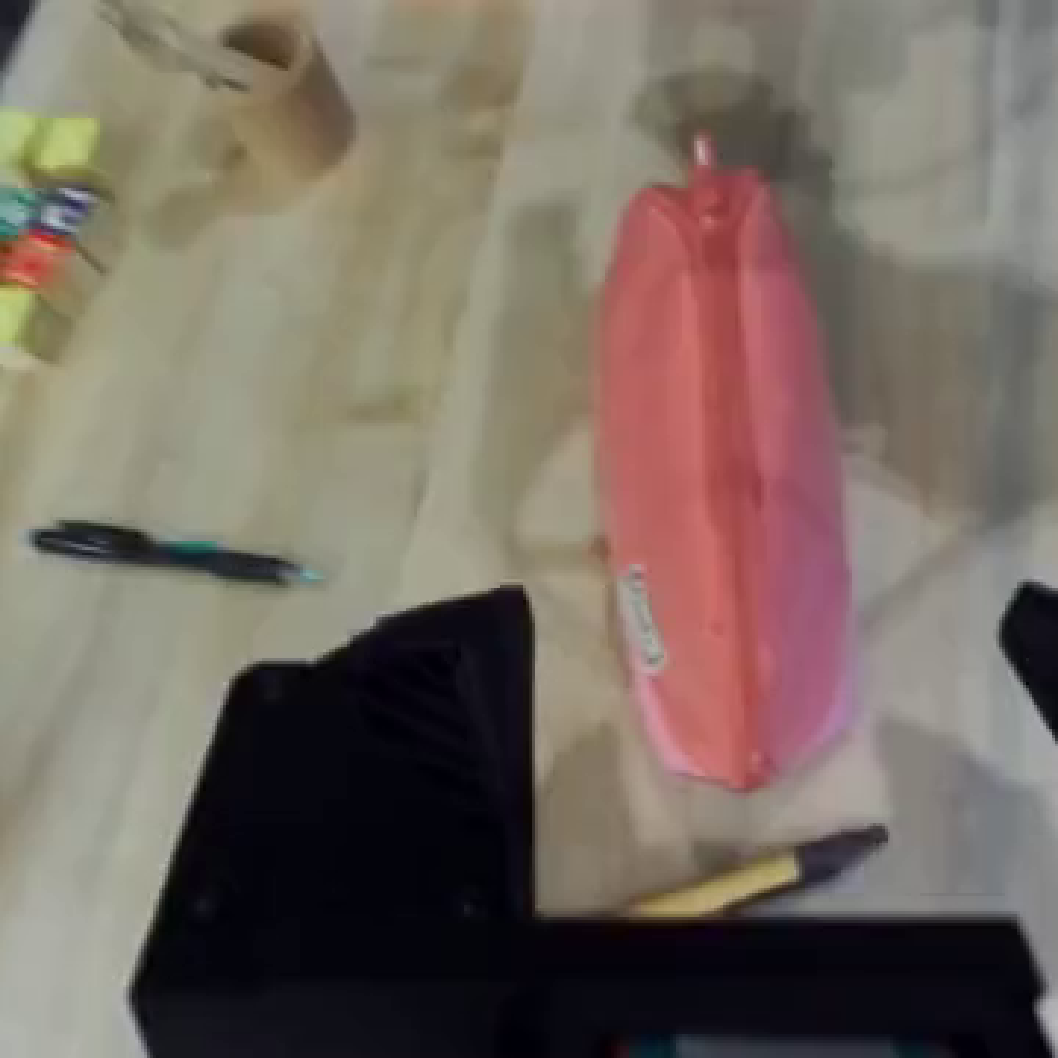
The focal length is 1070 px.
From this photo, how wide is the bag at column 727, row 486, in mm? 87 millimetres.
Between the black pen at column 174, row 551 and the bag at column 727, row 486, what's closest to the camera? The bag.
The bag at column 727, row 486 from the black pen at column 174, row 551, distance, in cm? 25.6 centimetres.
